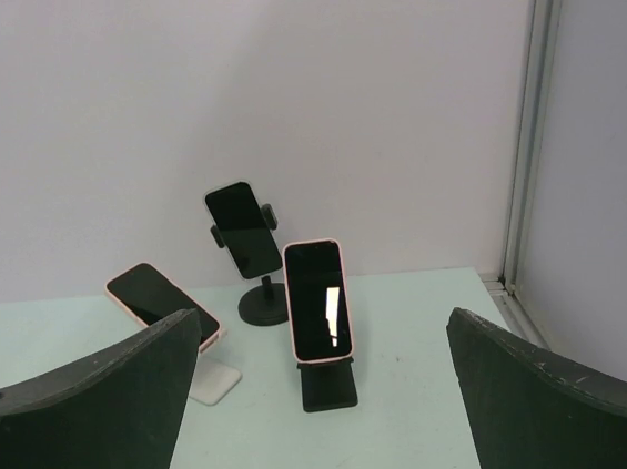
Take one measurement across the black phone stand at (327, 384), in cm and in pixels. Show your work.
Physical span ≈ 7.0 cm
Edge pixels: (302, 388), (354, 381)
Span in pixels = √((354 − 302)² + (388 − 381)²) = 52 px
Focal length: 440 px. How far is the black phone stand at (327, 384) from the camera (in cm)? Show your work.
Depth = focal length × physical span ÷ span in pixels = 440 × 7.0 ÷ 52 = 59.2 cm
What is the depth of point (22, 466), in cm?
6.5
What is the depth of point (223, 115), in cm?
67.5
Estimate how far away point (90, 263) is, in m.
0.81
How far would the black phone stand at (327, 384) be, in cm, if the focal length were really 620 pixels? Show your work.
Depth = focal length × physical span ÷ span in pixels = 620 × 7.0 ÷ 52 = 83.5 cm
